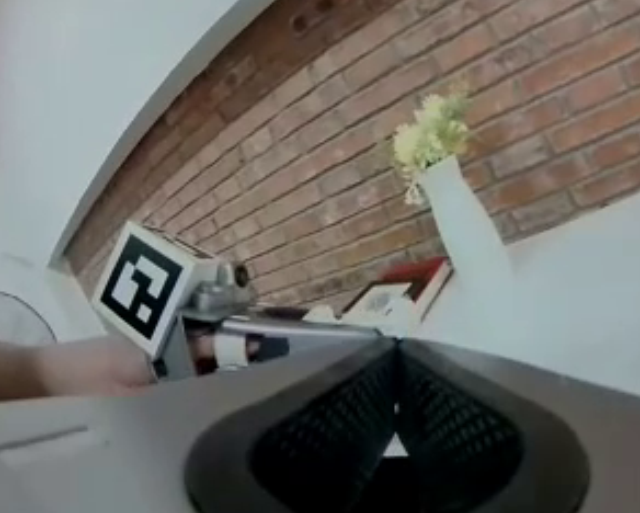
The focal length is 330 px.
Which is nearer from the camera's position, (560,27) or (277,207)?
(560,27)

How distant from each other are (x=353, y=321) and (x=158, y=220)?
0.918 m

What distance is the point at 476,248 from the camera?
1.625ft

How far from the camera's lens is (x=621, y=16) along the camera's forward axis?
304mm

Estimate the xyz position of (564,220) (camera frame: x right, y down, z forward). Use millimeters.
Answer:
(468, -52, 528)

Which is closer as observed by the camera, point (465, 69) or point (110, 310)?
point (110, 310)

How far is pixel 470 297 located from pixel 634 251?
0.914ft

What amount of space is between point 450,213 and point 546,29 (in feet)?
1.225

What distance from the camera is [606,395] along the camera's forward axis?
62 millimetres

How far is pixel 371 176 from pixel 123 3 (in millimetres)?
768

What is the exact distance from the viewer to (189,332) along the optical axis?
21.8cm

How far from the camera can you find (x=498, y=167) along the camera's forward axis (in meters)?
0.549

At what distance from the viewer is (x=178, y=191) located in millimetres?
1077

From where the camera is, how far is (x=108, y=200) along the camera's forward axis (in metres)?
1.390

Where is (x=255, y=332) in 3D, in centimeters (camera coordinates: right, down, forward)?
(-4.1, 4.8, 21.9)

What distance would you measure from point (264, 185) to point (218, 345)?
69.3cm

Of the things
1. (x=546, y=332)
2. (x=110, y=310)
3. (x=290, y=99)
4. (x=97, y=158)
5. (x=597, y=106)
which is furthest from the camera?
(x=97, y=158)

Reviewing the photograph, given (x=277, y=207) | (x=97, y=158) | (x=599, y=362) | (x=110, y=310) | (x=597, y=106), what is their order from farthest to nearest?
(x=97, y=158) → (x=277, y=207) → (x=597, y=106) → (x=599, y=362) → (x=110, y=310)

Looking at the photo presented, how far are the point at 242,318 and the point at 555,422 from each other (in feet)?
0.642

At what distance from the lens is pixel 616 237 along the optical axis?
393mm

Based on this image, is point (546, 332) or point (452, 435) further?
point (546, 332)

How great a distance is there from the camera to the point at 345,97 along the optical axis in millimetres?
642

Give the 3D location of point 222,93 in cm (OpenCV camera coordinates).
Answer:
(-27.2, -41.2, 80.6)
